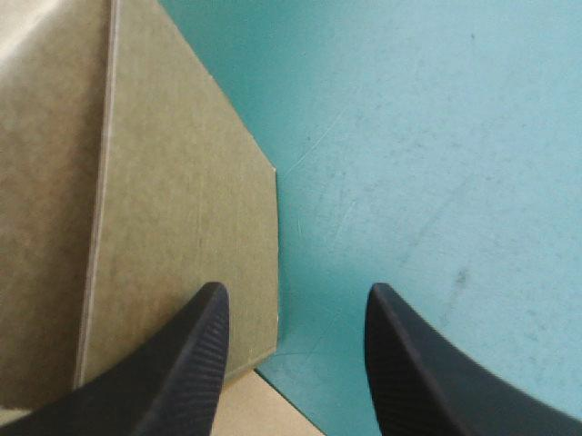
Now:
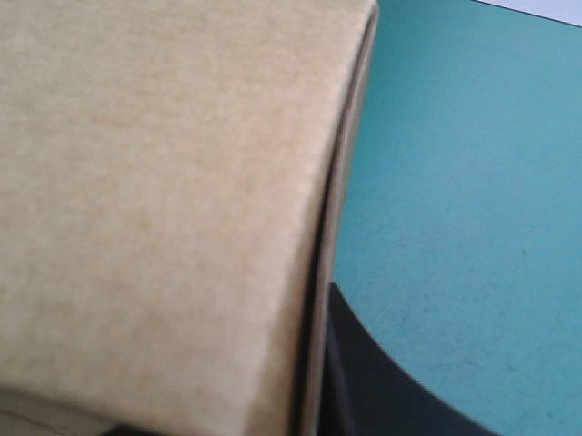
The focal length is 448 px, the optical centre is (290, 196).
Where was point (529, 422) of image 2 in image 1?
[471, 189]
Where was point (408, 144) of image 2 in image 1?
out of view
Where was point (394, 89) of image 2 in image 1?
out of view
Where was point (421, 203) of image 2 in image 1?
[370, 0]
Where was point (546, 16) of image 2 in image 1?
out of view
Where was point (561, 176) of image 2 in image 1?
out of view
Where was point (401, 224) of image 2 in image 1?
[350, 26]
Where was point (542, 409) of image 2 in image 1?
[483, 177]
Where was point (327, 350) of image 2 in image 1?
on the gripper
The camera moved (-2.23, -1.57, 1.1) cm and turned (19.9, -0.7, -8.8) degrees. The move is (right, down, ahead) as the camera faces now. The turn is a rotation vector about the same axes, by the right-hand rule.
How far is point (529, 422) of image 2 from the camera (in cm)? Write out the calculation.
In image 1: (471, 189)
Lens distortion: small
Without the rotation = (471, 189) rotated by (-19.9, 0.7, 8.8) degrees = (477, 382)
Parallax in x = 477 - 529 = -52 px
Pixels from centre = 477 - 290 = 187 px
Depth = (focal length * move right - pixels from centre * move ahead) / parallax = (448 * (-2.23) - 187 * 1.1) / (-52) = (-999.04 - 205.7) / (-52) = -1204.74 / (-52) = 23.2 cm
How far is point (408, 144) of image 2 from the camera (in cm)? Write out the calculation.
In image 1: out of view, so can't triangulate
Depth by eye ≈ 32.6 cm
